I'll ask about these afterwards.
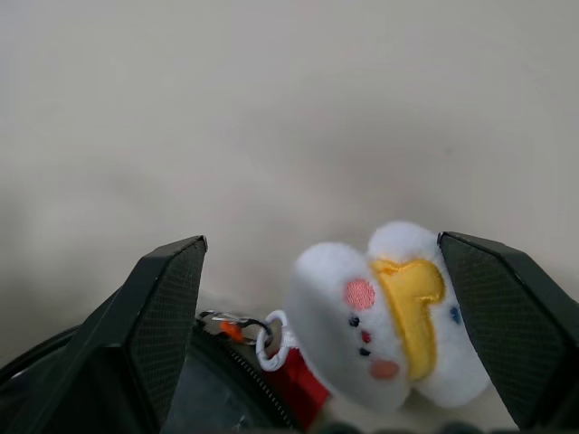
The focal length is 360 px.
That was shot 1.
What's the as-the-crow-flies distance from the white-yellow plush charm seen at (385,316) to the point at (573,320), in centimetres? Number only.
5.4
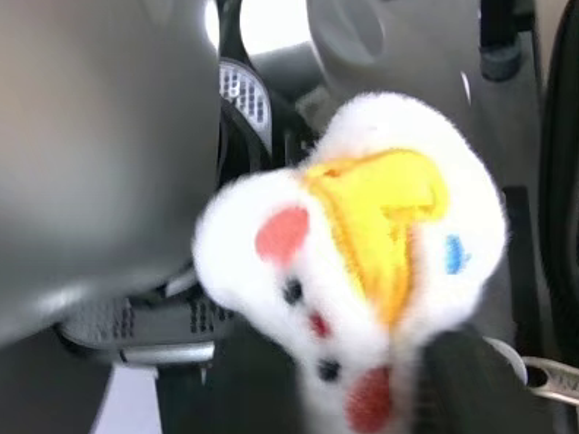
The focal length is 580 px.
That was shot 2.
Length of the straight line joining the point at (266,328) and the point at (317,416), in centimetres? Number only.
1.3
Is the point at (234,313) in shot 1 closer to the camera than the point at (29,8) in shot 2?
Nope
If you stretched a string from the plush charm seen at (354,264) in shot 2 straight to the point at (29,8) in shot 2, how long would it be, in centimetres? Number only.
6.3
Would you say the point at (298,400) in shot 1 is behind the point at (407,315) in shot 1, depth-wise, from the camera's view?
Yep
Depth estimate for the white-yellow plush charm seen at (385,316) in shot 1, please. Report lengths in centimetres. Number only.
11.0
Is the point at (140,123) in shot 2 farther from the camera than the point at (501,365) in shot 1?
Yep
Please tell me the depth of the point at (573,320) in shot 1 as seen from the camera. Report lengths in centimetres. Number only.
6.1
